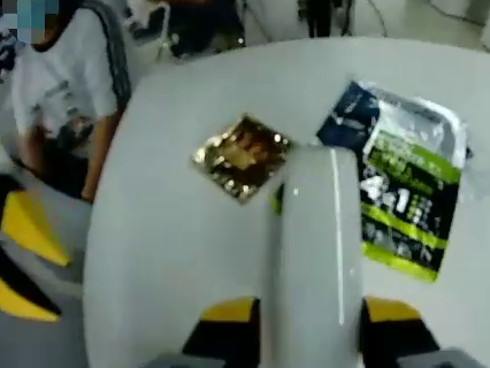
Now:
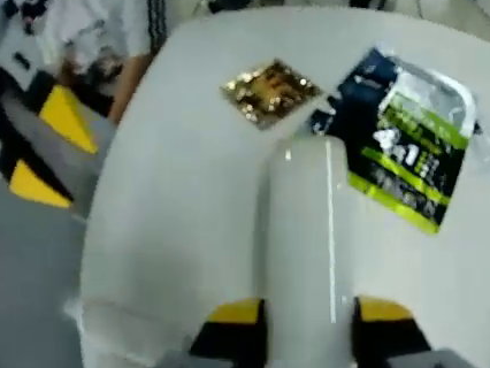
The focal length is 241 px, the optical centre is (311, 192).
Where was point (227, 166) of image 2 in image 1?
[213, 247]
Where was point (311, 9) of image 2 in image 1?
[274, 46]
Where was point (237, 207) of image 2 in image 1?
[233, 291]
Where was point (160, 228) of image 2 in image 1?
[159, 318]
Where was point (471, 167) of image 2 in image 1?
[466, 198]
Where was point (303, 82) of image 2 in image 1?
[277, 138]
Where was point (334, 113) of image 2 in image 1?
hidden
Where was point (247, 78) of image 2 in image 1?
[217, 142]
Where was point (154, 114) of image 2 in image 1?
[129, 191]
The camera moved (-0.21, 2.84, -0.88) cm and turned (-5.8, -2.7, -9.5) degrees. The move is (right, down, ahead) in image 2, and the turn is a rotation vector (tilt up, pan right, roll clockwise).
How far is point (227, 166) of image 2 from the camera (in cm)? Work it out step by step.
In image 1: (213, 247)
Lens distortion: too large to triangulate
Depth ≈ 15.7 cm
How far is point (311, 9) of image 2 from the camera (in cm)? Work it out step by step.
In image 1: (274, 46)
Lens distortion: too large to triangulate
Depth ≈ 24.4 cm
